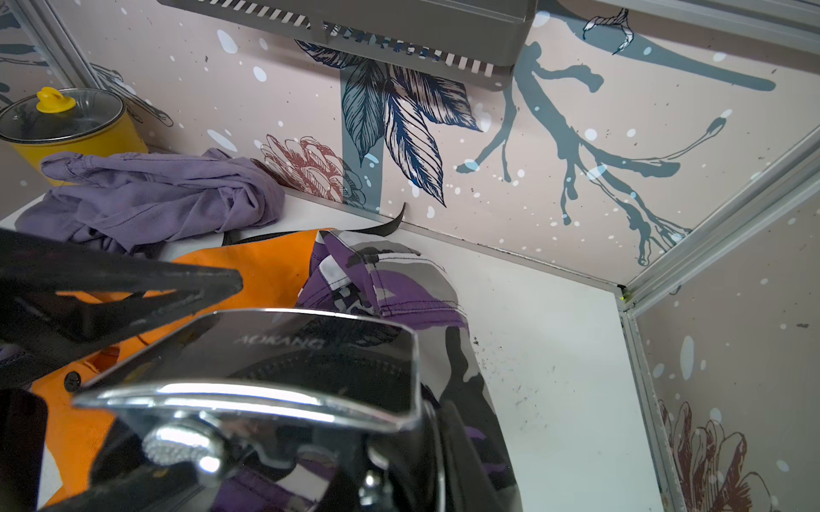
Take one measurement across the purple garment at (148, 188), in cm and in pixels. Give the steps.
Actual size ≈ 12.8 cm
Edges: (148, 154), (150, 243)
Size in the image = √((150 - 148)² + (243 - 154)²) = 89 px
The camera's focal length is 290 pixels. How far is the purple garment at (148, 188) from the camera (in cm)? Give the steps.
Distance = focal length × actual size / size in the image = 290 × 12.8 / 89 = 41.7 cm
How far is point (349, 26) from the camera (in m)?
0.277
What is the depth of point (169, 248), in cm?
50.3
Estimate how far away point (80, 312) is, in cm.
11.9
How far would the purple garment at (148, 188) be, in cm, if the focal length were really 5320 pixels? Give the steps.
Distance = focal length × actual size / size in the image = 5320 × 12.8 / 89 = 765.1 cm
